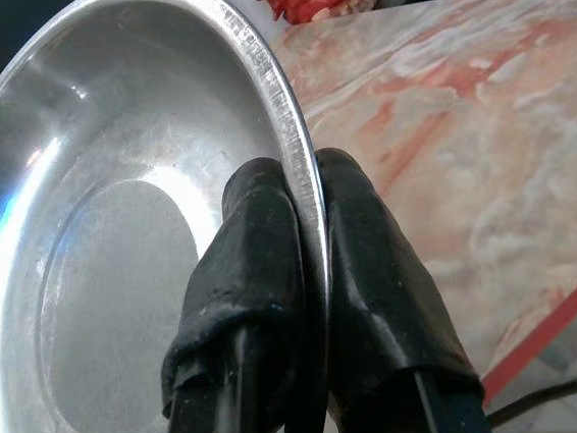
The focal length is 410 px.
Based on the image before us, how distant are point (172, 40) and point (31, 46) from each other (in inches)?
2.71

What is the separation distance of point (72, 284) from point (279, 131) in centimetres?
12.2

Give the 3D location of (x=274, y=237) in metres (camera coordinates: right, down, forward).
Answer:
(-0.002, 0.003, 0.061)

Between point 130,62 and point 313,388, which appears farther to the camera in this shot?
point 130,62

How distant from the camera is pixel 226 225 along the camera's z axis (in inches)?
2.66

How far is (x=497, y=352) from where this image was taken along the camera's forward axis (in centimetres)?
20.8

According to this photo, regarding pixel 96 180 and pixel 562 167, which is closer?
pixel 96 180

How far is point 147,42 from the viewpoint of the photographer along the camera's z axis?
0.420ft

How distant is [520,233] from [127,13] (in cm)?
22.8

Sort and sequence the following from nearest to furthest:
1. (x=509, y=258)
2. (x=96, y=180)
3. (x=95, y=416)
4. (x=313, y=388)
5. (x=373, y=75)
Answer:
(x=313, y=388)
(x=95, y=416)
(x=96, y=180)
(x=509, y=258)
(x=373, y=75)

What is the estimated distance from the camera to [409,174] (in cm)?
33.0

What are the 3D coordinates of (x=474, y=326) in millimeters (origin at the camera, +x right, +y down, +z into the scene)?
(100, 59, 221)

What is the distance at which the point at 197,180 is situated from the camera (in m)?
0.131

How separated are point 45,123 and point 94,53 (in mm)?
43

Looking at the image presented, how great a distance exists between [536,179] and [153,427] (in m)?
0.252

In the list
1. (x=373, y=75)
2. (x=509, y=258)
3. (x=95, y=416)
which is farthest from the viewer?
(x=373, y=75)

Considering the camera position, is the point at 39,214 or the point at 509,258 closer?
the point at 39,214

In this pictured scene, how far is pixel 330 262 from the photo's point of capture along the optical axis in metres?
0.064

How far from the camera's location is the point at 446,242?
265 mm

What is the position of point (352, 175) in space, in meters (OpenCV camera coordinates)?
(0.012, -0.008, 0.077)

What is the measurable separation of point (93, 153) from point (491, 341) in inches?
8.26

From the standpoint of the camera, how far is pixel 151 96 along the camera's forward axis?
0.142 meters

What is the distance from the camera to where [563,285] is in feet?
0.683
